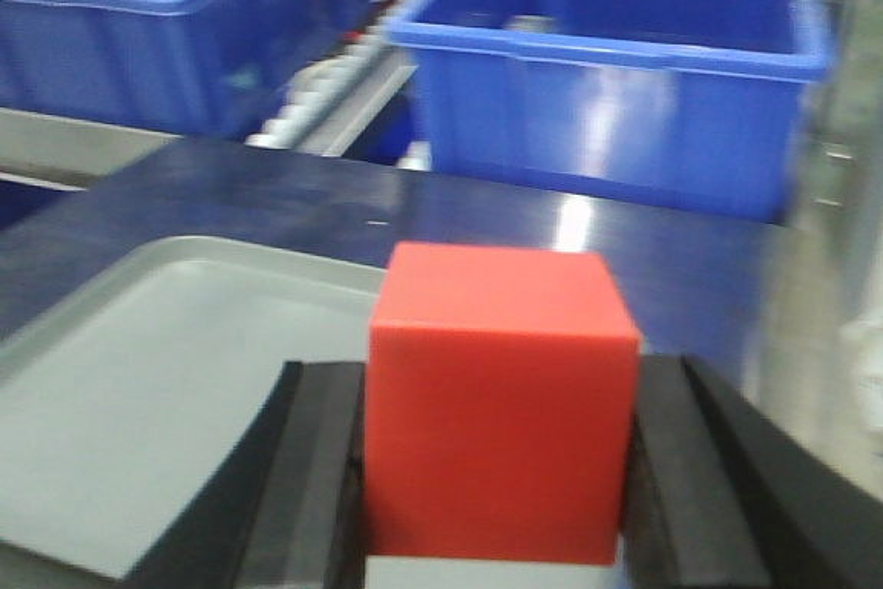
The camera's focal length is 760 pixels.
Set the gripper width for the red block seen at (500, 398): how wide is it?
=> 3.4 centimetres
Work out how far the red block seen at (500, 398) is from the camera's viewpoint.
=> 9.6 centimetres
